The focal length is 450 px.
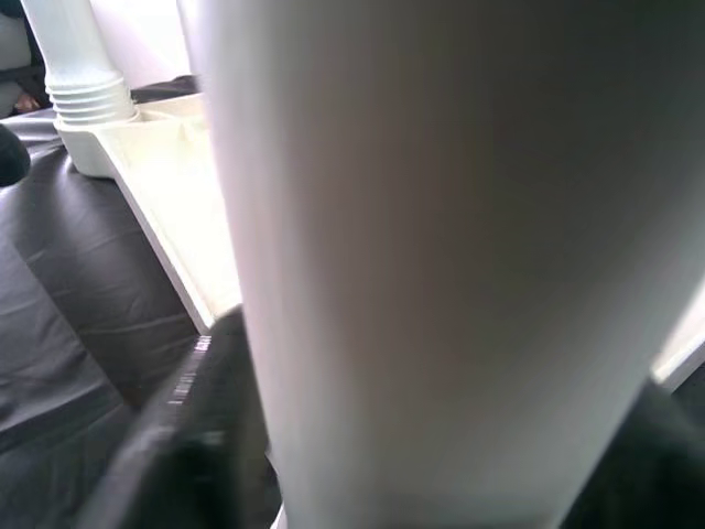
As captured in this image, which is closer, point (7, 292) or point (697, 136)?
point (697, 136)

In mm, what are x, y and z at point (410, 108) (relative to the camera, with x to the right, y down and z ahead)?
(5, -14, 42)

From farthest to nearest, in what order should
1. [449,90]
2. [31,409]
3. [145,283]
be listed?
[145,283], [31,409], [449,90]

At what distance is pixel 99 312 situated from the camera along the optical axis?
21.8 cm

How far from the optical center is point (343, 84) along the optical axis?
1.67 inches

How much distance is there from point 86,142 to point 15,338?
0.177m

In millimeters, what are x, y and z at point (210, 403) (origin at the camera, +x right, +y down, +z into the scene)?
(-19, 20, 61)

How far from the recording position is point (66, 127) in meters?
0.324

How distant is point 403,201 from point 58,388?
0.193 m

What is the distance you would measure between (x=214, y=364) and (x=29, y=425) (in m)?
0.148

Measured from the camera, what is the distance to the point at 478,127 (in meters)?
0.041

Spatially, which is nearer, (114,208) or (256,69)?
(256,69)

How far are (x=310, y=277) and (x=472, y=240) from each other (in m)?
0.019

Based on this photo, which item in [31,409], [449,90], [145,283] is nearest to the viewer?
[449,90]

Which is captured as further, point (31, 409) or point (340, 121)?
point (31, 409)

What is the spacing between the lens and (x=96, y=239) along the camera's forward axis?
0.271 meters

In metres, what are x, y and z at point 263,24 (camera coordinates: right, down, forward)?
(-0.008, -0.022, 0.042)

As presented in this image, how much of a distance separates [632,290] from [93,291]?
9.72 inches

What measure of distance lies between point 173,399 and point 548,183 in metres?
0.054

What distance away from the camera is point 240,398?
2.44 inches

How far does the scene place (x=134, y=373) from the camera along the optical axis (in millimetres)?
189

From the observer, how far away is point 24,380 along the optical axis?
182 mm

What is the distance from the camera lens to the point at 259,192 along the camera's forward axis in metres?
0.052
